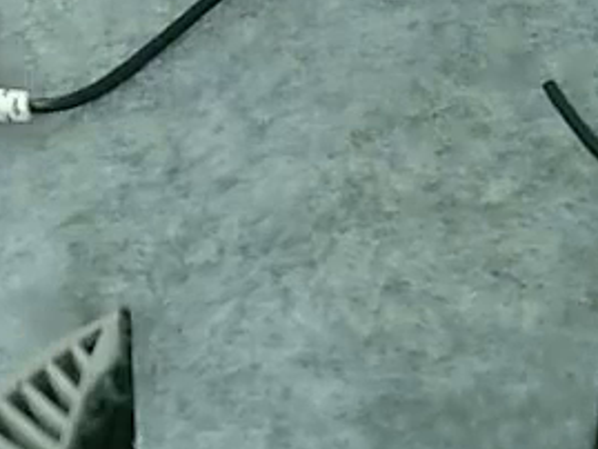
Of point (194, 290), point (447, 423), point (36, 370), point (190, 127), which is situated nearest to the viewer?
point (36, 370)

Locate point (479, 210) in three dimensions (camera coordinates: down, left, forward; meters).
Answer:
(-0.003, -0.042, 0.236)

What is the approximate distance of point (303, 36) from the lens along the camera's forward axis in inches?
11.02

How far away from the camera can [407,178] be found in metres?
0.245

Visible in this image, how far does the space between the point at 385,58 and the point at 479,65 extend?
2.5cm

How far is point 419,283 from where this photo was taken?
0.228 meters

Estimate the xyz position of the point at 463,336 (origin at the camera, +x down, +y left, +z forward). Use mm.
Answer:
(24, -35, 219)

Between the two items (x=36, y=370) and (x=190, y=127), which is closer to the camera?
(x=36, y=370)

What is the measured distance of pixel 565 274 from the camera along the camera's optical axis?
222 mm

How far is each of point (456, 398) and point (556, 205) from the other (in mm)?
52

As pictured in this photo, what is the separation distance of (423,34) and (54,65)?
0.110 m

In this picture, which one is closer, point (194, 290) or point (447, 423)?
point (447, 423)

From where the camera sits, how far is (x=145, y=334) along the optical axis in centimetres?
23.5

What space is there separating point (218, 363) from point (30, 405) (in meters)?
0.123

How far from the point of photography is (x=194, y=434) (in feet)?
0.716

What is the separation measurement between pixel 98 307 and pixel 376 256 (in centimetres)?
6.8

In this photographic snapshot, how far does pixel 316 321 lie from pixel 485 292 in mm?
38

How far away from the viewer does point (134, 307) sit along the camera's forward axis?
0.240m

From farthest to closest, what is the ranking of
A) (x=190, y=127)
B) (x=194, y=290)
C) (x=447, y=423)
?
1. (x=190, y=127)
2. (x=194, y=290)
3. (x=447, y=423)

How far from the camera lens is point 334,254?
23.7cm

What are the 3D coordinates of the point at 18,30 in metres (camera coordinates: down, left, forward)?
(-0.061, 0.088, 0.308)

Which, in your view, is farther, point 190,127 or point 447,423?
point 190,127

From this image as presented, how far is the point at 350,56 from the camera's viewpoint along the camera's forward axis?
27.1 centimetres
